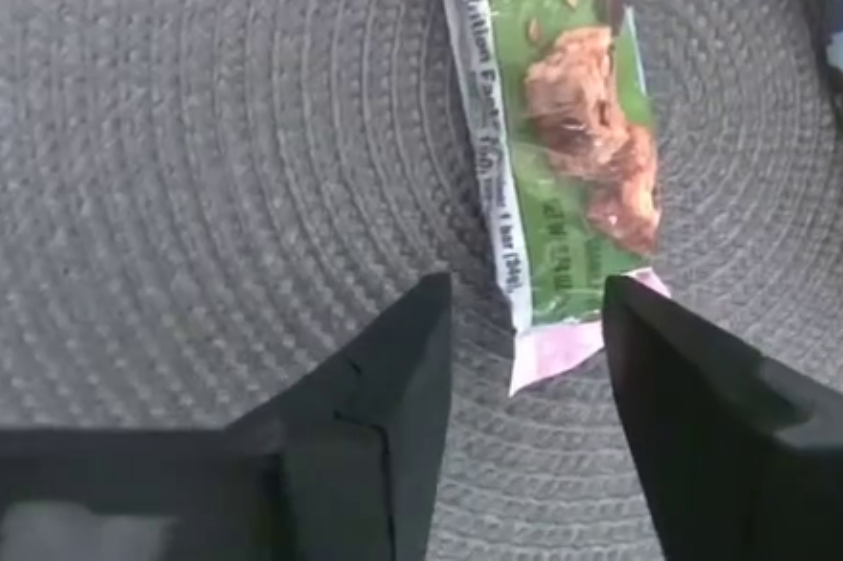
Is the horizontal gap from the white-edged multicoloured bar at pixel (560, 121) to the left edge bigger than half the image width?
yes

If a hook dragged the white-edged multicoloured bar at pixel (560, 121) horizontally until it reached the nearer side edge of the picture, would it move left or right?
right

